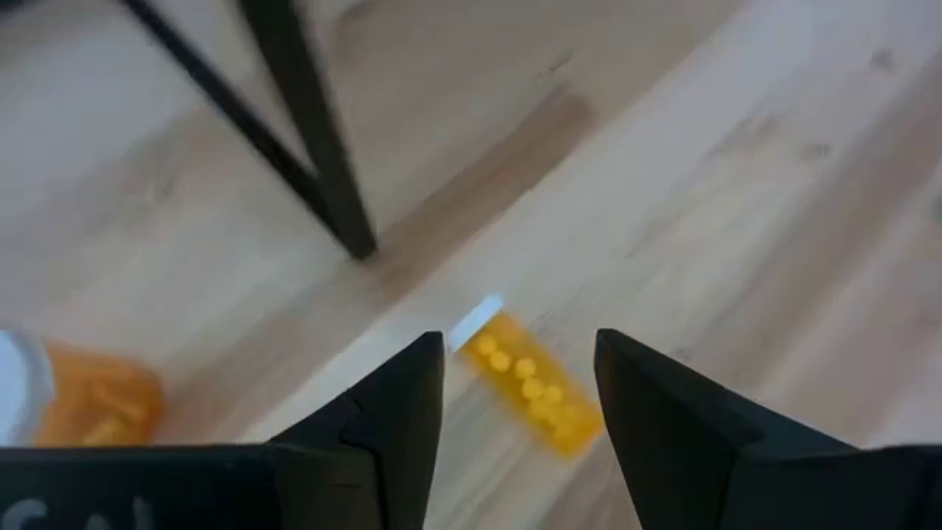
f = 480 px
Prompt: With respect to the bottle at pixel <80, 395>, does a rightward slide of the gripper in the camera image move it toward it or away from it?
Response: Away from it

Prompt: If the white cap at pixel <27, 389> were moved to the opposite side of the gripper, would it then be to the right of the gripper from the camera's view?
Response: Yes

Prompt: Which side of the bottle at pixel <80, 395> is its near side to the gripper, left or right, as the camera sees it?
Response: Right

